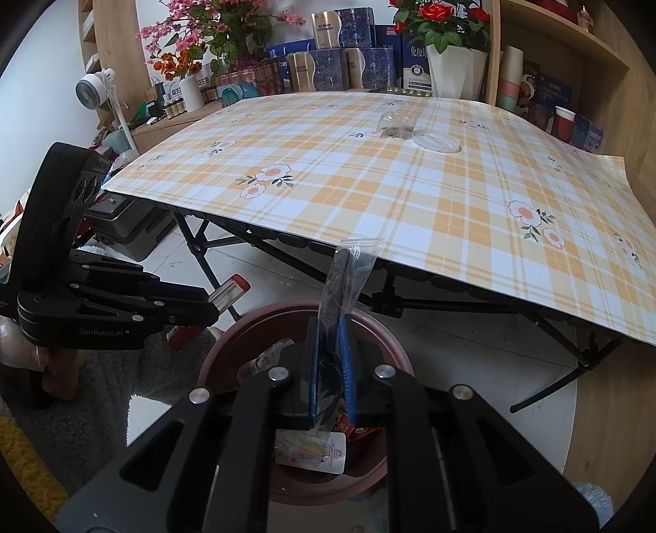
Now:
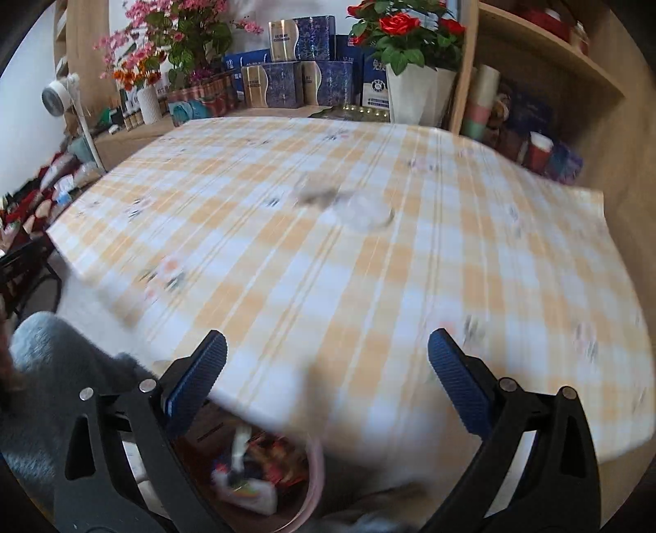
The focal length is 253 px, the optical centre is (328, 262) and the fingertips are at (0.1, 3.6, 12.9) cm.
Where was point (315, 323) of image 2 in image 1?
[427, 197]
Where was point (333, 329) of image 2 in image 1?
[442, 200]
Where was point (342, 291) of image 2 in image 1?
[441, 181]
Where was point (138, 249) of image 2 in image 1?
[228, 169]
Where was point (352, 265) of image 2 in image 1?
[441, 168]
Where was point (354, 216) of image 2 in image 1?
[432, 143]
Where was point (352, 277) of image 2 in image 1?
[445, 175]
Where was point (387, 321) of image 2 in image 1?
[481, 201]
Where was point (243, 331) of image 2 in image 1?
[365, 201]
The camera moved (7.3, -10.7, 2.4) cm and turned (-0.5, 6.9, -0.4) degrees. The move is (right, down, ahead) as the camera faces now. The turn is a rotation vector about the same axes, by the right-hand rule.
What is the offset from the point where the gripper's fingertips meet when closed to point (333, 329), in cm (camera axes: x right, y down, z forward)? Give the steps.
Match in image 1: (442, 200)
Lens distortion: small
Without the rotation = (442, 200) rotated by (0.5, -6.9, 0.4) degrees = (408, 201)
Shift in y = 201 - 329 = -128 px
Pixels from centre = 201 - 262 = -61 px
Depth = (focal length * move down - pixels from centre * move ahead) / shift = (253 * (-10.7) - (-61) * 2.4) / (-128) = (-2707.1 - (-146.4)) / (-128) = -2560.7 / (-128) = 20.0 cm
Right of the camera = (x - centre x) * depth / focal length = (333 - 328) * 20.0 / 253 = 0.4 cm
Down from the camera = (y - centre y) * depth / focal length = (329 - 262) * 20.0 / 253 = 5.3 cm
From the fingertips = (right, down, depth) - fingertips = (0.4, 5.3, 20.0) - (0.1, 3.6, 12.9) = (0.3, 1.7, 7.1) cm
Between the fingers? no
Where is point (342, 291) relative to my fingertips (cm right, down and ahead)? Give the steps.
Match in image 1: (441, 181)
Lens distortion: too large to triangulate
Depth: about 21.3 cm
Right of the camera = (x - centre x) * depth / focal length = (342 - 328) * 21.3 / 253 = 1.2 cm
Down from the camera = (y - centre y) * depth / focal length = (291 - 262) * 21.3 / 253 = 2.4 cm
From the fingertips = (right, down, depth) - fingertips = (1.2, 2.4, 21.3) - (0.1, 3.6, 12.9) = (1.1, -1.2, 8.4) cm
Between the fingers? no
